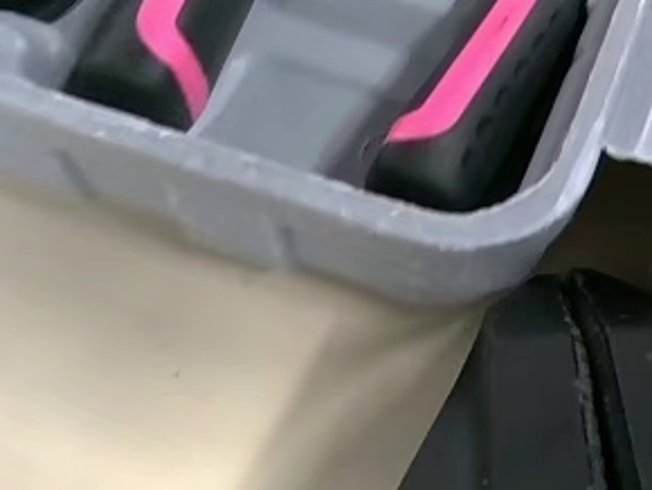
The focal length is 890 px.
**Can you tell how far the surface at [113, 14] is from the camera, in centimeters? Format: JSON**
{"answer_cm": 10.1}

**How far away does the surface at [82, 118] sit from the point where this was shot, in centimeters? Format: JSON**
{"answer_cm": 8.8}

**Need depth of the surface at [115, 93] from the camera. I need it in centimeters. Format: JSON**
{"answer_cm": 9.7}

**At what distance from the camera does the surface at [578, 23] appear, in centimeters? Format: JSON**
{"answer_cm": 10.0}

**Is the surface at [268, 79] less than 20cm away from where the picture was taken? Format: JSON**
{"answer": true}

